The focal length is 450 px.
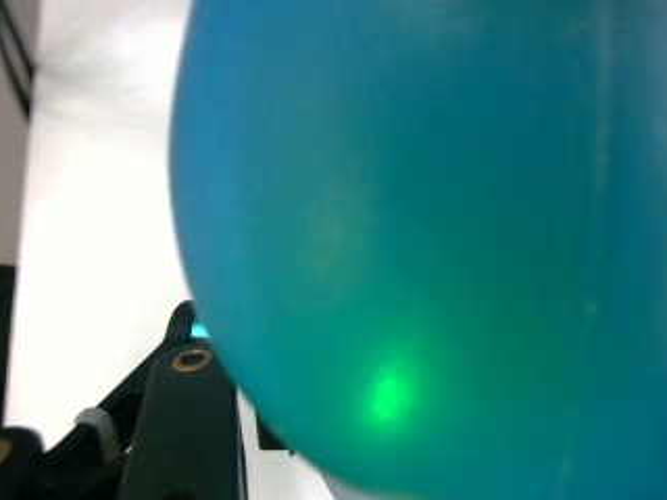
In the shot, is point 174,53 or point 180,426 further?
point 174,53

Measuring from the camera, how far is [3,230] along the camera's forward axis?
39.46 inches

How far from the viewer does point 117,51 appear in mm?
343

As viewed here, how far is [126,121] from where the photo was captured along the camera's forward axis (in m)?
0.309

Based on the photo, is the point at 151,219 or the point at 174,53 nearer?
the point at 151,219

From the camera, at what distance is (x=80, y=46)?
0.345 metres

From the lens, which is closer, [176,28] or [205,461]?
[205,461]

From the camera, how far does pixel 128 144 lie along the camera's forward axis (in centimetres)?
29.9

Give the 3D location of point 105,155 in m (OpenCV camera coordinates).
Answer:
(-0.142, -0.059, 0.294)

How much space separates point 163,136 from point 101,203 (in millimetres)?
59

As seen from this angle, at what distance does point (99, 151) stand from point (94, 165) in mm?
12

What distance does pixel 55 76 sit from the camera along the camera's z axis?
33.0cm

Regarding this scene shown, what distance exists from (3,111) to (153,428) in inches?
54.53

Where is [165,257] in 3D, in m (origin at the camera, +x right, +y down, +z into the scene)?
(-0.092, 0.004, 0.259)

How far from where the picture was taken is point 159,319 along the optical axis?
0.241m

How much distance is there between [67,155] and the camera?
0.294 metres
